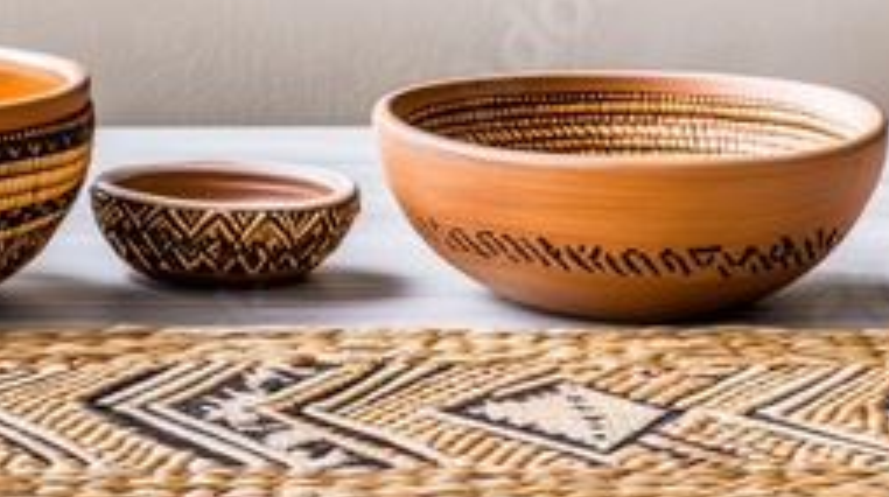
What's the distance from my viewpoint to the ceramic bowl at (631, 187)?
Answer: 131.2 centimetres.
